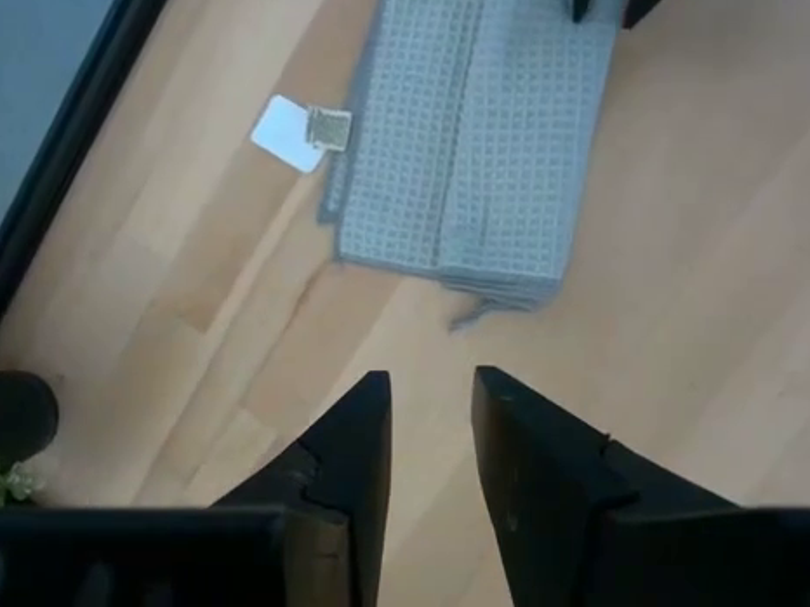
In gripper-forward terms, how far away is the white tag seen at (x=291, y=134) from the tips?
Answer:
Approx. 11 in
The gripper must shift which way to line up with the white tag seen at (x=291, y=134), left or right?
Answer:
Left
